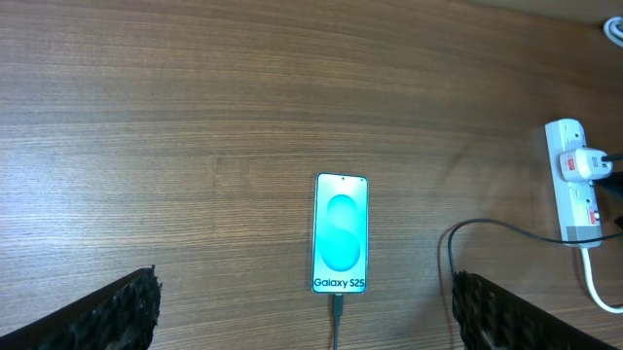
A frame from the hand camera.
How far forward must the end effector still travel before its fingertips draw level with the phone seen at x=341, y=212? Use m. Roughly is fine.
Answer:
~0.27 m
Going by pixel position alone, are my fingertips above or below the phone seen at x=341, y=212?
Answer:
below
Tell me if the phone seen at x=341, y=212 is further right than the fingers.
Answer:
yes
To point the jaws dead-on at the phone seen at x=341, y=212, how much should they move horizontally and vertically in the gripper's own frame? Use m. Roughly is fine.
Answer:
0.04 m right / 0.14 m down
